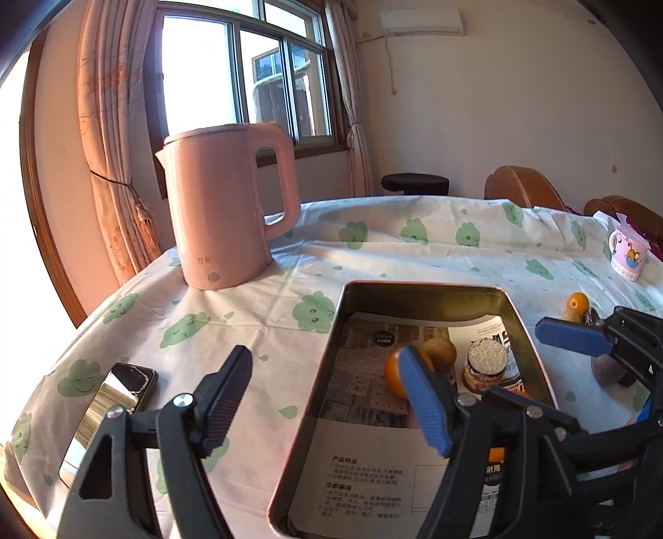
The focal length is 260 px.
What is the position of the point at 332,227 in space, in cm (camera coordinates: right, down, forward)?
(1.4, -8.8, 39.1)

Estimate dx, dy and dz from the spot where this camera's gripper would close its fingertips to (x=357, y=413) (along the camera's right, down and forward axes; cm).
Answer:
(2.3, 5.5, 2.7)

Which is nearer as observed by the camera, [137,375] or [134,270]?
[137,375]

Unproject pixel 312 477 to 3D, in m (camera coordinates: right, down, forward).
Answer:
(-0.007, 0.116, 0.119)

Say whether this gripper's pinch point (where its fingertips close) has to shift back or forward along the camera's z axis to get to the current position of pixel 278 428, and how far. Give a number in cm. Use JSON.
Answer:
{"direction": "forward", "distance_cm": 2.2}

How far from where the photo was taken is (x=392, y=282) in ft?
0.706

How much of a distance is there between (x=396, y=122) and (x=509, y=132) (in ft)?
3.741

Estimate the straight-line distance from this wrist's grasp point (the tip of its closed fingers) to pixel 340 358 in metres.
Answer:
0.079

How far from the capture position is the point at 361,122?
2.052m

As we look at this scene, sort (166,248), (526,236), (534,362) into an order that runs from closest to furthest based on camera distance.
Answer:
(534,362), (526,236), (166,248)

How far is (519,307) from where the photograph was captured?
222mm

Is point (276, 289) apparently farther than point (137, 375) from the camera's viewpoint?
Yes

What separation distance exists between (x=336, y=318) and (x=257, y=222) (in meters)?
0.214

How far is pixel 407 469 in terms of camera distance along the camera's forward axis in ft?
0.382

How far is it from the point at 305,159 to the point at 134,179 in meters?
1.239

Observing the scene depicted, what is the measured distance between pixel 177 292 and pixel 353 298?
0.256 meters

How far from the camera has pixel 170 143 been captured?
0.235 metres

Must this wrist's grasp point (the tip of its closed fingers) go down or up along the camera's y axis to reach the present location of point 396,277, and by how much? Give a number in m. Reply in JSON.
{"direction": "up", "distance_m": 0.043}

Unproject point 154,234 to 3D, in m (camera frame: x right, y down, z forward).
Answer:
(-0.579, -0.168, 0.714)

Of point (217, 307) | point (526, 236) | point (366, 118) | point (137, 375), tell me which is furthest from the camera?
point (366, 118)

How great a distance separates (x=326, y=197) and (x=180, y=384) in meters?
1.959

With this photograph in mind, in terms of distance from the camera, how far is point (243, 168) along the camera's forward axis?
288 millimetres

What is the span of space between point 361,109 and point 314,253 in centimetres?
233.8

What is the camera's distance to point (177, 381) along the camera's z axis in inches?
7.48

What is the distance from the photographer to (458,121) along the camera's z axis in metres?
1.766

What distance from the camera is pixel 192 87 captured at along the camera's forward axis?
0.838 meters

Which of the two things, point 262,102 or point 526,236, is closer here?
point 526,236
